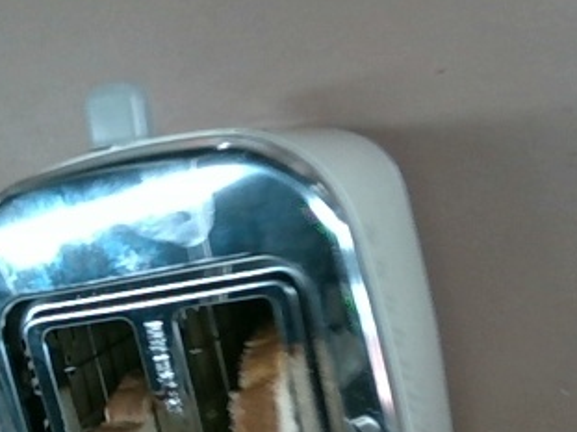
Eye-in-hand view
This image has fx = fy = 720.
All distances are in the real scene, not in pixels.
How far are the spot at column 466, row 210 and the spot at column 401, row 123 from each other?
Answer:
2.4in
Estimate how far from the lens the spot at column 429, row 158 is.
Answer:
15.7in
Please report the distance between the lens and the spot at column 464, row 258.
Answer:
15.8in
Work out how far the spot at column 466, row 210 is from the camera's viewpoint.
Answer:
15.6in
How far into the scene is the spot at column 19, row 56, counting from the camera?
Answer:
17.7in
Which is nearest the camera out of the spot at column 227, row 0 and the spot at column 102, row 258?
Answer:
The spot at column 102, row 258
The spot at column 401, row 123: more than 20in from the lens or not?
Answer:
No
